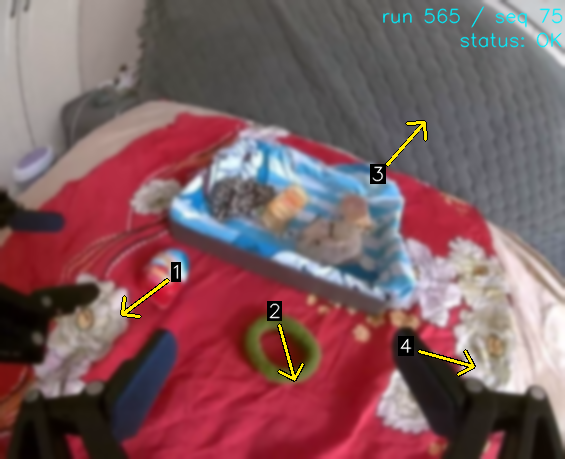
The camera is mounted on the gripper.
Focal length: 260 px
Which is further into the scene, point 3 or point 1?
Point 3 is the farther one.
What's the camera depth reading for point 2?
It's roughly 8.7 inches from the lens.
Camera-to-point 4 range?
About 9.6 inches from the camera.
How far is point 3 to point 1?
Approximately 27.6 inches.
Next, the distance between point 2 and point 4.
Straight line: 9.6 inches.
